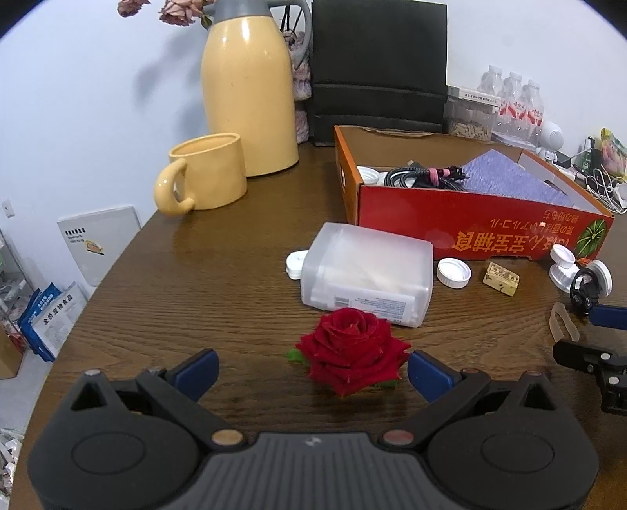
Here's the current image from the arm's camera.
which is deeper point [147, 439] or the yellow thermos at pixel [249, 94]
Format: JSON
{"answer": "yellow thermos at pixel [249, 94]"}
camera distance: the small yellow block at pixel [502, 279] less than the frosted plastic box at pixel [368, 275]? Format: JSON
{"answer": false}
Say which is nearer to the lens: point [216, 119] or the white cap at pixel [453, 274]. Format: JSON
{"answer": "white cap at pixel [453, 274]"}
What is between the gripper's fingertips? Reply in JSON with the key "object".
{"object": "red rose"}
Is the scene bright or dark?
Bright, evenly lit
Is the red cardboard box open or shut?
The red cardboard box is open.
How far does the camera sit from the point at pixel [378, 71], in cm? Format: JSON
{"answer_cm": 42.0}
